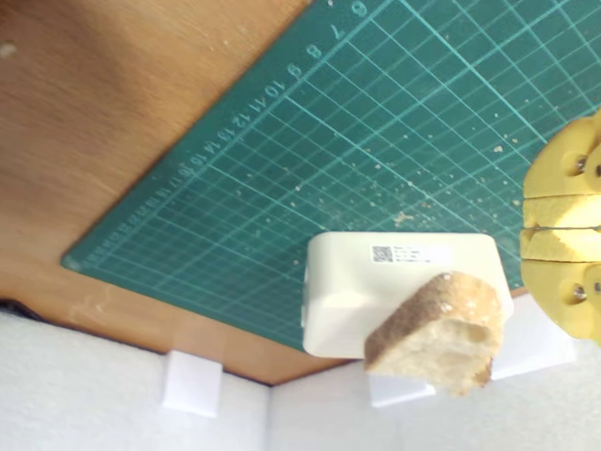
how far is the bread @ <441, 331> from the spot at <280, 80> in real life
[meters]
0.181
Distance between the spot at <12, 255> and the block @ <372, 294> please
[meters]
0.297
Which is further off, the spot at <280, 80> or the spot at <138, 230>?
spot at <138, 230>
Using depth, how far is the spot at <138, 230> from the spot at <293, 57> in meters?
0.185
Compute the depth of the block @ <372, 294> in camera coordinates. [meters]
0.321
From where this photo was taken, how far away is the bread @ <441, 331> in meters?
0.301
